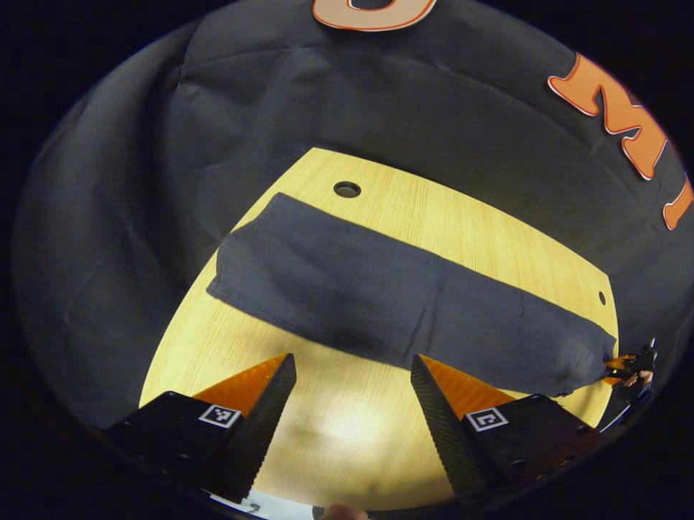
Which of these is closer to the viewer: the jeans at (400, 303) or the surface at (217, 151)?
the jeans at (400, 303)

Which of these is closer to the viewer: the surface at (233, 185) or the surface at (358, 223)?
the surface at (358, 223)

Which of these is closer to the viewer: the surface at (410, 92) or the surface at (431, 381)?
the surface at (431, 381)

Estimate depth: the surface at (538, 188).
about 30.3 cm

What's the distance from my viewpoint to the surface at (226, 117)?
about 30.0 cm

